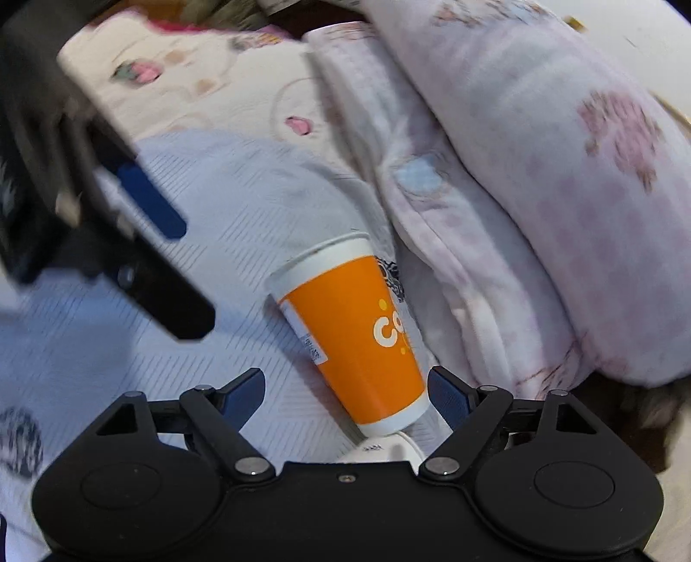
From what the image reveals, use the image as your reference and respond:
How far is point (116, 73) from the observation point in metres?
0.262

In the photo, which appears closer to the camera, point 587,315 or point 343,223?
point 587,315

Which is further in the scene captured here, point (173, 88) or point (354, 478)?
point (173, 88)

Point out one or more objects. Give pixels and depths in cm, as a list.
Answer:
- cup (359, 332): 21.4 cm

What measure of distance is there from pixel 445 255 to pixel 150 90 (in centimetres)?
41.9

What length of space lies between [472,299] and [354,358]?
0.132m

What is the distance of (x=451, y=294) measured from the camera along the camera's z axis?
29.9 centimetres

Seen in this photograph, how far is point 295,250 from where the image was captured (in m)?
0.294

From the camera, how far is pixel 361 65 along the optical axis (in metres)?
0.343

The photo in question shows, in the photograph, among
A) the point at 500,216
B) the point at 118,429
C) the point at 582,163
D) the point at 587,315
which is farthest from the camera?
the point at 500,216

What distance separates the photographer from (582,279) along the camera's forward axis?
0.680 ft

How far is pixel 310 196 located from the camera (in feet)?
1.079

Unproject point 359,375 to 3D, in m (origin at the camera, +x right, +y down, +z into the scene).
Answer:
(0.008, 0.052, 0.216)

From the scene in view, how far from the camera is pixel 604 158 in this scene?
15.9 centimetres

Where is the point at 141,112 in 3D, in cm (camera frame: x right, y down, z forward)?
(-24.9, -22.7, 28.0)

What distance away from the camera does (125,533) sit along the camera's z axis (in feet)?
0.105

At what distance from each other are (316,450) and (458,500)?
20.2 cm

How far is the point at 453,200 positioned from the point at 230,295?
0.755 feet
